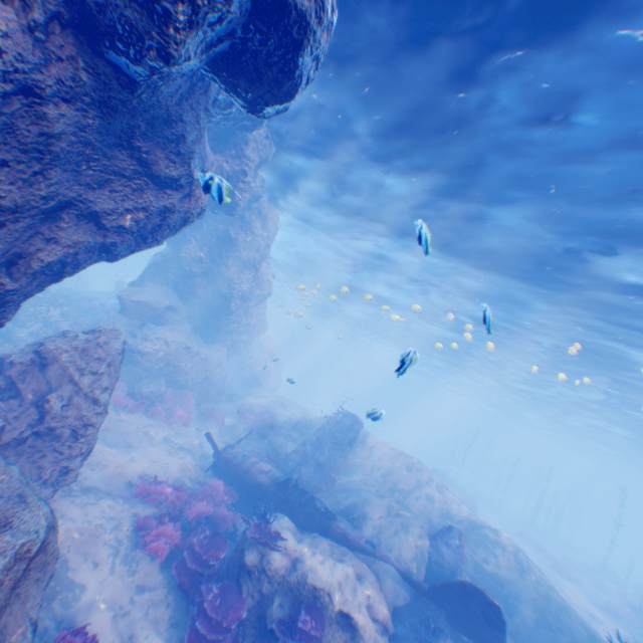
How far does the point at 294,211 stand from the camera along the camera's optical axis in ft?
61.6

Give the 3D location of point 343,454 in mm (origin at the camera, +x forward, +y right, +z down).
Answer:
(15000, 1008, 6211)

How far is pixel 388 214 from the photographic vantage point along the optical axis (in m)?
14.5

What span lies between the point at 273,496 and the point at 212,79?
39.8 feet

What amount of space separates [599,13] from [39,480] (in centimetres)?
1427

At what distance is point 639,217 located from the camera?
8.82 m

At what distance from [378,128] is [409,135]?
104 cm

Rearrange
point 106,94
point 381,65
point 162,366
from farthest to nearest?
point 162,366 > point 381,65 > point 106,94

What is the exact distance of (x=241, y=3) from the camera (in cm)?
432

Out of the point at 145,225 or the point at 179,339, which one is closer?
the point at 145,225

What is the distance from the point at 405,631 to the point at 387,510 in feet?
10.5

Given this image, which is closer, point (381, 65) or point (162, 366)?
point (381, 65)

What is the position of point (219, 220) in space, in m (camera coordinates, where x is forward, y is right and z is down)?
(18.23, -5.78, -5.73)

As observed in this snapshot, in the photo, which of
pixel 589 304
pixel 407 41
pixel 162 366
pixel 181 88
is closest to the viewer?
pixel 181 88

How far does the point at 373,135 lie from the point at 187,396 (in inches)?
636

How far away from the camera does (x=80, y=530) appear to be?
7.54 metres

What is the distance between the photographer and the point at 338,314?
41219 mm

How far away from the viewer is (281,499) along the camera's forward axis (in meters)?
11.4

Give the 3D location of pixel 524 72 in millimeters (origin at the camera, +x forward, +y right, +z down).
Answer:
(6938, 4390, -5366)

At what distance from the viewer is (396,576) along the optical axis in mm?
9297

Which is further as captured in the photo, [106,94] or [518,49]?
[518,49]

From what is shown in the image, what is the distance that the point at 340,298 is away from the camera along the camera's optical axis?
108 ft

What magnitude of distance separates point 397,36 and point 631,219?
26.3 feet
